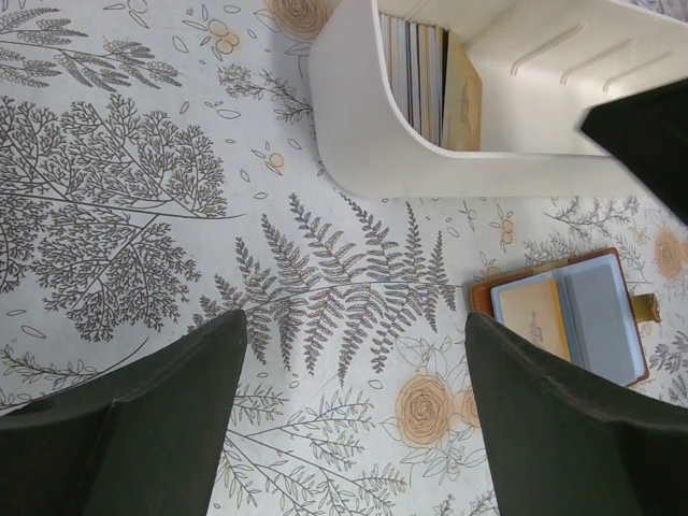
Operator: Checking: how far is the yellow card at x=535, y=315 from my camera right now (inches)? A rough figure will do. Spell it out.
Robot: Twelve inches
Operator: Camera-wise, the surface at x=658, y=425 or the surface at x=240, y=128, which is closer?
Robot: The surface at x=658, y=425
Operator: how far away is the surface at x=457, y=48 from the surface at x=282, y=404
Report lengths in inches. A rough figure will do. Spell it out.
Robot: Nine inches
